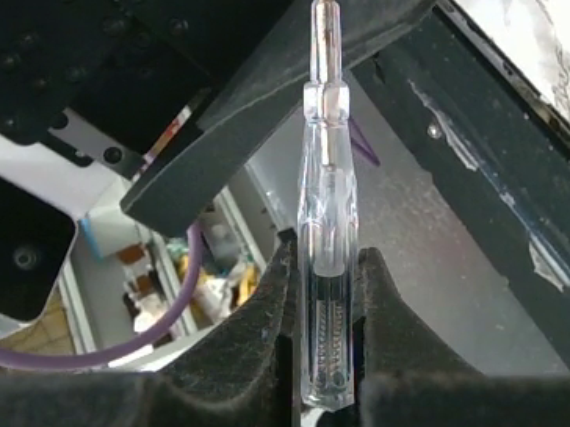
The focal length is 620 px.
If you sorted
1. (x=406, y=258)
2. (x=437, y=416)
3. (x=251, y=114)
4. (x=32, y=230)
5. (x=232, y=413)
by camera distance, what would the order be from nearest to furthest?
1. (x=437, y=416)
2. (x=232, y=413)
3. (x=251, y=114)
4. (x=32, y=230)
5. (x=406, y=258)

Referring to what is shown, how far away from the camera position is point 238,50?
0.640ft

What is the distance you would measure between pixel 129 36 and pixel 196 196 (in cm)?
5.3

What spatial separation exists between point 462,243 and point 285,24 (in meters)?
0.324

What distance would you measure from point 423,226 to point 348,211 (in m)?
0.406

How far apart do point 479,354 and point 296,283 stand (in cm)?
42.7

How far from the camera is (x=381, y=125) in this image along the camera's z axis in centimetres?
52.5

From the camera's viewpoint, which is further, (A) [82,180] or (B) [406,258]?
(B) [406,258]

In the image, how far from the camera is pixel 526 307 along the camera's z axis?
40.9 cm

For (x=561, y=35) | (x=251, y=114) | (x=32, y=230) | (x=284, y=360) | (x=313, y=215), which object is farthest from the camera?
(x=561, y=35)

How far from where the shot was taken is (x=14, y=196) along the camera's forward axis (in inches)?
8.36

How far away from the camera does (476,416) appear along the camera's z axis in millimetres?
32

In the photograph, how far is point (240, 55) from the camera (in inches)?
7.71

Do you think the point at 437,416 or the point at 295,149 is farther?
the point at 295,149

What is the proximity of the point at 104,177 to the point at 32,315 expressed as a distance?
0.050 m

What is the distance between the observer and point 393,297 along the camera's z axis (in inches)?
4.08

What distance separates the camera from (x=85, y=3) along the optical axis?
17.9 centimetres

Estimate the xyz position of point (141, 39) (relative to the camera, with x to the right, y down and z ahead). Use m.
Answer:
(-0.044, -0.054, 0.194)

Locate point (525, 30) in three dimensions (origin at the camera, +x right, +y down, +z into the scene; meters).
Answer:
(0.133, -0.102, 0.321)

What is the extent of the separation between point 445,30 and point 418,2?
28.8 cm

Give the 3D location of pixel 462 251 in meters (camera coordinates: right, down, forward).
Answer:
(0.138, 0.029, 0.465)

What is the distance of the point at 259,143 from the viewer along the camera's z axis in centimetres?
18.1

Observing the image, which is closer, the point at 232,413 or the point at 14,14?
the point at 232,413
